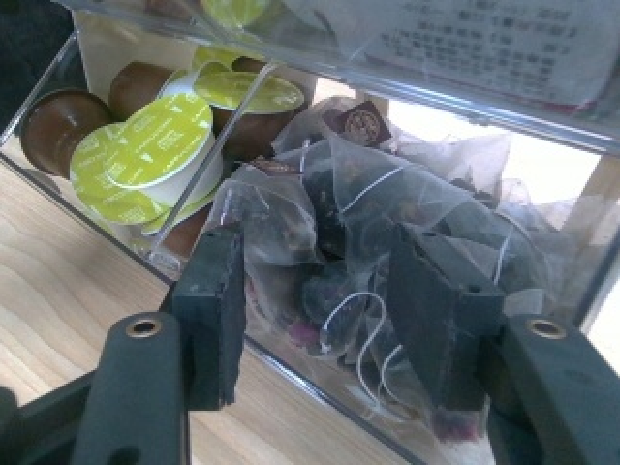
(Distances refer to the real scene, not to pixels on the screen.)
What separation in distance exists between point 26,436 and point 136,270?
20.7cm

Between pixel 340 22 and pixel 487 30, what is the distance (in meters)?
0.045

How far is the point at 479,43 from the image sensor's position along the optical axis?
93mm

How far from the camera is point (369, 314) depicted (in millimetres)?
147

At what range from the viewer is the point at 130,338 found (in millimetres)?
64

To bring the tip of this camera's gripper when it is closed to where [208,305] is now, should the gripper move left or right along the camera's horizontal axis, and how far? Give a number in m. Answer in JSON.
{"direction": "left", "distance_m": 0.019}

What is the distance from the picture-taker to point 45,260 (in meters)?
0.259

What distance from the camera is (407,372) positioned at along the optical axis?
0.431 feet

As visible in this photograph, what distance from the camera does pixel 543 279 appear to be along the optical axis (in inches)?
5.64

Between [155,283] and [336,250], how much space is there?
0.122m

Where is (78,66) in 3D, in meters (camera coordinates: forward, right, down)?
(0.226, -0.130, -0.093)

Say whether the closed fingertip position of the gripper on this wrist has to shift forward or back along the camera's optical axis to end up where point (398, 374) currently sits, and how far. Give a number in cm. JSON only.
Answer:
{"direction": "forward", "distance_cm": 2.0}

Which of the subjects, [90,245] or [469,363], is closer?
[469,363]

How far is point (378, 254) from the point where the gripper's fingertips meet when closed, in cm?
5.7

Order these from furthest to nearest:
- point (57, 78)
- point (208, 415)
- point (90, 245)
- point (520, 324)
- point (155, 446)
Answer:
point (90, 245), point (57, 78), point (208, 415), point (520, 324), point (155, 446)

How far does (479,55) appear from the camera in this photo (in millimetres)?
96

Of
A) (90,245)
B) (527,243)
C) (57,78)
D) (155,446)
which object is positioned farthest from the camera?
(90,245)

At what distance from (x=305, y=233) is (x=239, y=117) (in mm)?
53

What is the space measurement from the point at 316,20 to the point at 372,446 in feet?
0.536

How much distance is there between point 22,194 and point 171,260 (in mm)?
225

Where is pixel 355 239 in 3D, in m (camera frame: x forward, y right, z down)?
(0.172, 0.018, 0.003)

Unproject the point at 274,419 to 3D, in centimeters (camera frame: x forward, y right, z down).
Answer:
(18.6, -1.6, 8.3)

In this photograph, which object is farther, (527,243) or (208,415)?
(208,415)

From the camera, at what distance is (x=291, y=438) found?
0.593 feet

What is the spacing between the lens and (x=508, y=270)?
147mm

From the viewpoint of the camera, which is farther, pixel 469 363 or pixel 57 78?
pixel 57 78

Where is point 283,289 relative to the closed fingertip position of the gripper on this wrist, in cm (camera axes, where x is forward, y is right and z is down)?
(5.0, -1.2, 1.6)
